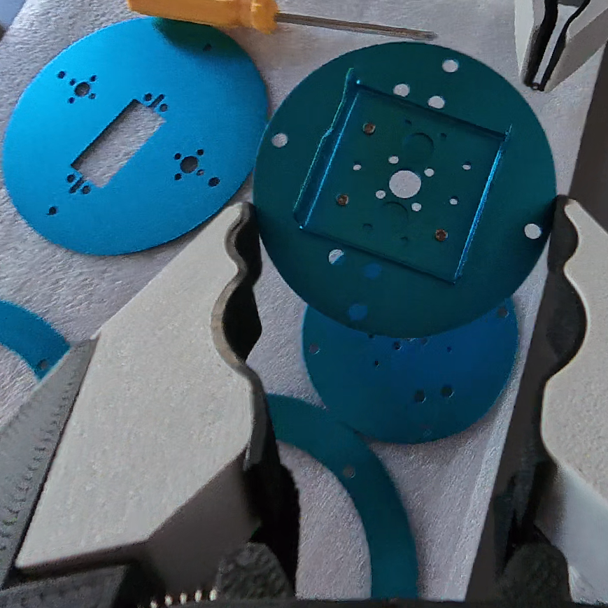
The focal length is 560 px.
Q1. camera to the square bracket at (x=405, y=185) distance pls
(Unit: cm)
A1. roughly 14.3 cm

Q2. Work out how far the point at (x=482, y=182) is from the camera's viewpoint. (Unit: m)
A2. roughly 0.139 m

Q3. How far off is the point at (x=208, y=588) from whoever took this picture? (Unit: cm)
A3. roughly 7.8 cm

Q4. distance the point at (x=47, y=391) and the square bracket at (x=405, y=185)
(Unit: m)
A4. roughly 0.092 m

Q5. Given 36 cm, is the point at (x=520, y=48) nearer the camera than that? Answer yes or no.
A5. yes

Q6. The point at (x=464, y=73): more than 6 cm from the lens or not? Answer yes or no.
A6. yes

